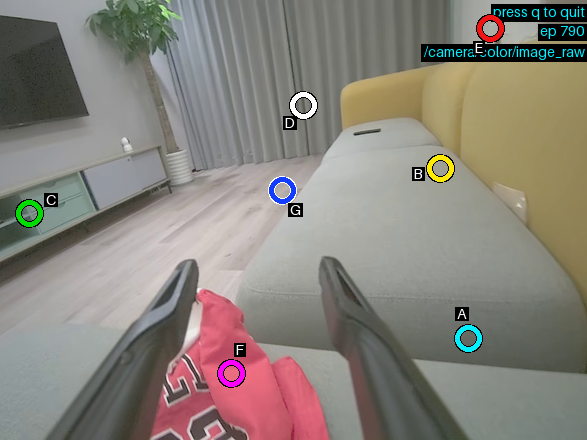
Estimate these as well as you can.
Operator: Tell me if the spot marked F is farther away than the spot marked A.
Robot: no
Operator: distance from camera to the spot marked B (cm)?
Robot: 101 cm
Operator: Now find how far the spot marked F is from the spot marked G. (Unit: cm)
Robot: 217 cm
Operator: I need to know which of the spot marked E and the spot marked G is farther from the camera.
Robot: the spot marked G
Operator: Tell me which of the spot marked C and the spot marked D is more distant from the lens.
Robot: the spot marked D
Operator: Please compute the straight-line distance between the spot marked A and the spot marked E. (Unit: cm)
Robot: 205 cm
